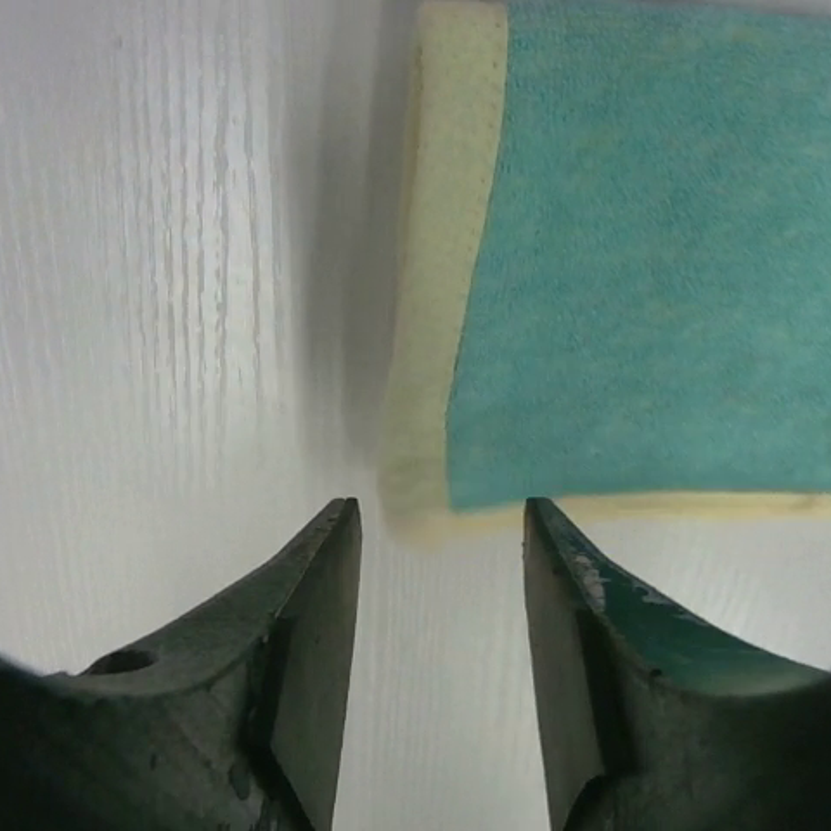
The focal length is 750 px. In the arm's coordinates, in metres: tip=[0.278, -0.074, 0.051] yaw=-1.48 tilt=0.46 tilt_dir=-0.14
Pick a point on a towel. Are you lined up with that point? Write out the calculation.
Towel: pixel (786, 289)
Spot straight below the gripper: (422, 418)
Gap right in the picture ≈ 0.093 m
Gap up in the picture ≈ 0.030 m
Picture right, in the arm's axes = (cos(yaw), sin(yaw)) = (cos(-1.48), sin(-1.48)) = (0.091, -0.996)
Picture up, in the arm's axes = (-sin(yaw), cos(yaw)) = (0.996, 0.091)
Move = gap right × picture right + gap up × picture up = 0.093 × (0.091, -0.996) + 0.030 × (0.996, 0.091) = (0.038, -0.090) m
Target = tip + move = (0.278, -0.074) + (0.038, -0.090) = (0.316, -0.164) m
Length of the move = √(0.038² + (-0.090)²) = 0.098 m
Lined up (within 0.02 m)? 0.098 ≥ 0.02, so no
